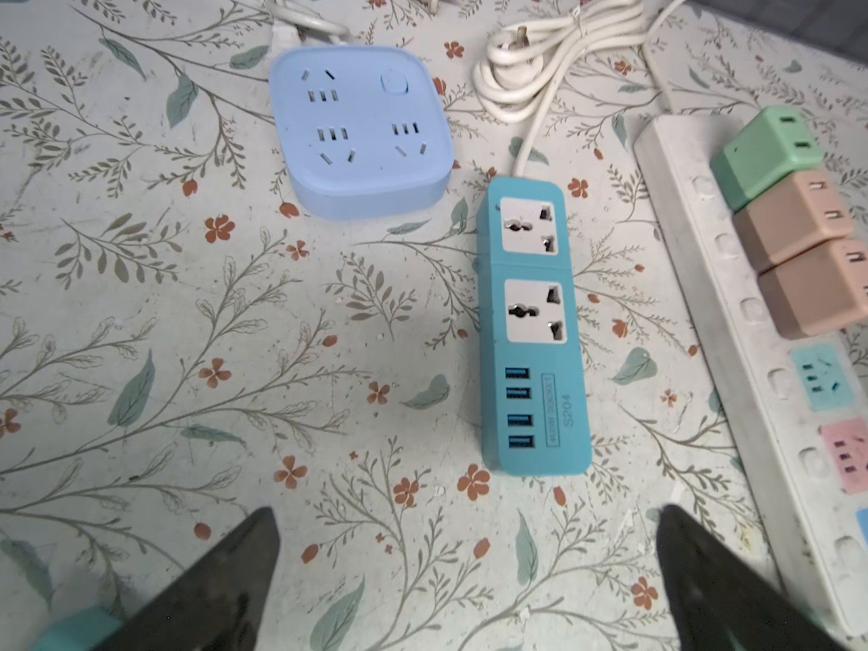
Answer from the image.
**Question:** A vertical partition drawn in the image halfway between the pale blue socket block at (361, 131) and the bare teal socket at (816, 376) splits the picture in two. Which part holds the pale blue socket block at (361, 131): left or right?
**Answer:** left

**Question:** If the teal power strip and the pale blue socket block at (361, 131) swapped places, on which side of the pale blue socket block at (361, 131) would the teal power strip then be in the image, right or left?
**Answer:** left

**Question:** To put the bare teal socket at (816, 376) on the opposite side of the teal power strip in the camera's view, should it be moved right or left?
**Answer:** left

**Question:** Suppose the robot wants the tan plug at (793, 221) to leave its view as fast as possible. Should it rotate the camera right or left?
**Answer:** left

**Question:** To drag the tan plug at (793, 221) toward the centre of the photo, which way should it be pulled, left or right?
**Answer:** left

